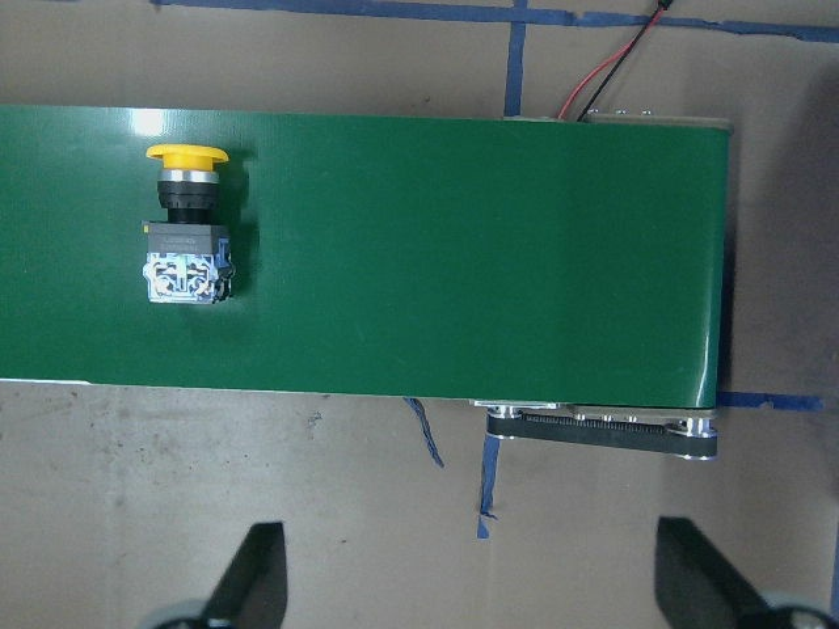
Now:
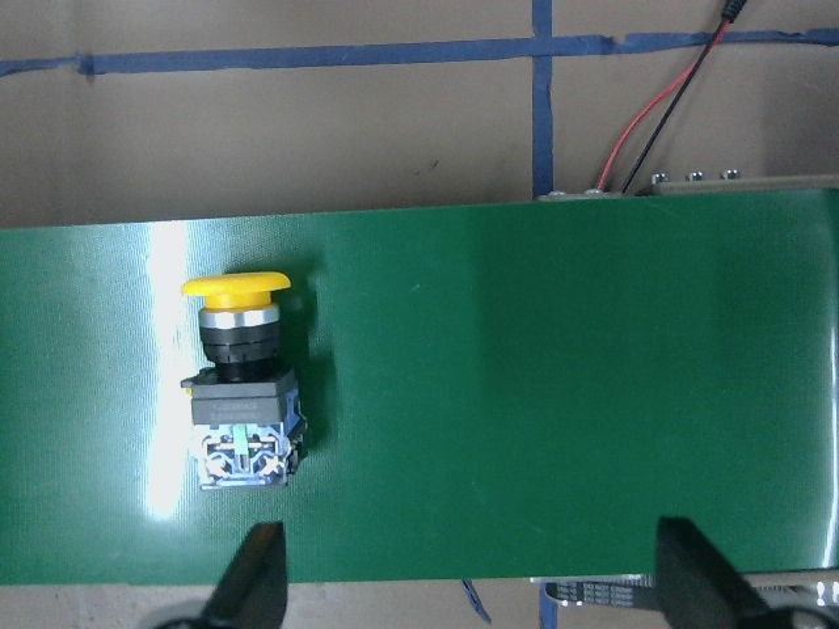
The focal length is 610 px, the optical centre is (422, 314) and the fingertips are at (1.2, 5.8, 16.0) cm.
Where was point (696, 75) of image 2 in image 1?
[635, 47]
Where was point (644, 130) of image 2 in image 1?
[592, 86]
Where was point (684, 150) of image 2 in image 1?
[622, 103]
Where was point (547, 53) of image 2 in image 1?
[522, 20]
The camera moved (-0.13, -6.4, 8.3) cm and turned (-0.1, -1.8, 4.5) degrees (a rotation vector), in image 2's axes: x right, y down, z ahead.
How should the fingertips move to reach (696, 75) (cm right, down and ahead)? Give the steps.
Same point in image 1: (635, 47)
Lens distortion: small
Corrected for the turn = (635, 47) rotated by (0.1, 1.8, -4.5) degrees = (635, 26)
Parallax in x = 635 - 696 = -61 px
Pixels from centre = 635 - 422 = 213 px
Depth = (focal length × move right - pixels from centre × move ahead) / parallax = (610 × (-0.13) - 213 × 8.3) / (-61) = (-79.3 - 1767.9) / (-61) = -1847.2 / (-61) = 30.3 cm
Right of the camera = (x - centre x) × depth / focal length = (696 - 422) × 30.3 / 610 = 13.6 cm
Down from the camera = (y - centre y) × depth / focal length = (75 - 314) × 30.3 / 610 = -11.9 cm
Offset = (right, down, depth) - fingertips = (13.6, -11.9, 30.3) - (1.2, 5.8, 16.0) = (12.4, -17.7, 14.3) cm
Between the fingers? no
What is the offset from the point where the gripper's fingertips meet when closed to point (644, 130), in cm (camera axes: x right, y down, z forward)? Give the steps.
Same point in image 1: (592, 86)
Lens distortion: small
Corrected for the turn = (592, 86) rotated by (0.1, 1.8, -4.5) degrees = (594, 69)
Parallax in y = 69 - 130 = -61 px
Pixels from centre = 69 - 314 = -245 px
Depth = (focal length × move down - pixels from centre × move ahead) / parallax = (610 × (-6.4) - (-245) × 8.3) / (-61) = (-3904 - (-2033.5)) / (-61) = -1870.5 / (-61) = 30.7 cm
Right of the camera = (x - centre x) × depth / focal length = (644 - 422) × 30.7 / 610 = 11.2 cm
Down from the camera = (y - centre y) × depth / focal length = (130 - 314) × 30.7 / 610 = -9.3 cm
Offset = (right, down, depth) - fingertips = (11.2, -9.3, 30.7) - (1.2, 5.8, 16.0) = (10.0, -15.1, 14.7) cm
Between the fingers? no
